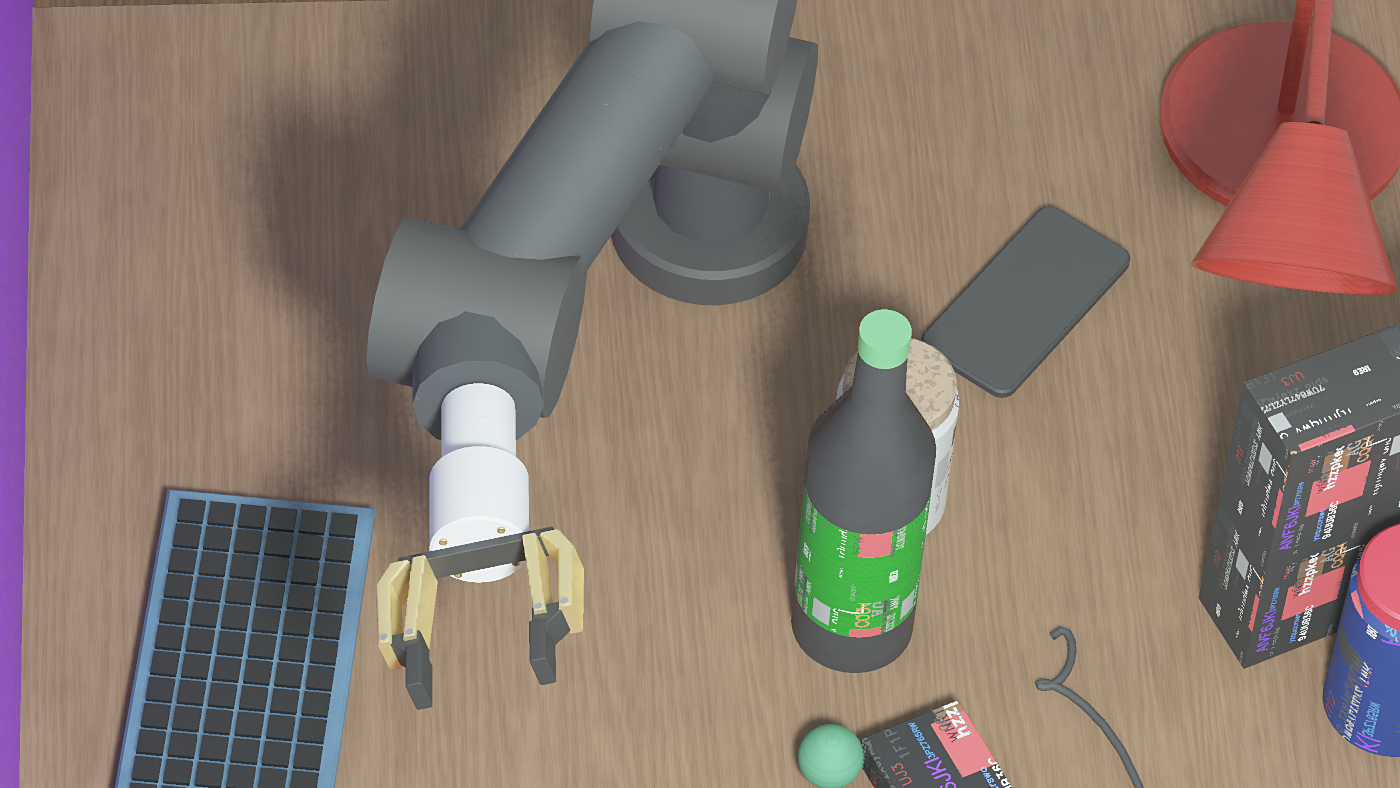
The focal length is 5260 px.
The vector from the keyboard at (247,644) to the spot at pixel (581,168) has a length of 38 cm.
The ball at (830,756) sits 316 cm from the camera.
The range from the camera to the keyboard at (247,644) is 322 cm.
